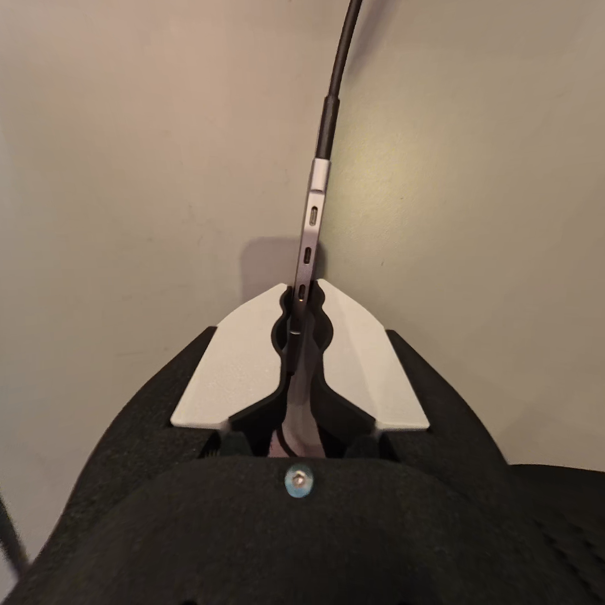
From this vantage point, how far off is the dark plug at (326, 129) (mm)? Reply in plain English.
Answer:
Judging by eye, the dark plug at (326, 129) is 108 mm from the camera.
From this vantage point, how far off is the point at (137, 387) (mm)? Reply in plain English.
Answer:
Judging by eye, the point at (137, 387) is 179 mm from the camera.
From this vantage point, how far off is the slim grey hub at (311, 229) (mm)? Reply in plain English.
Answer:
Judging by eye, the slim grey hub at (311, 229) is 119 mm from the camera.
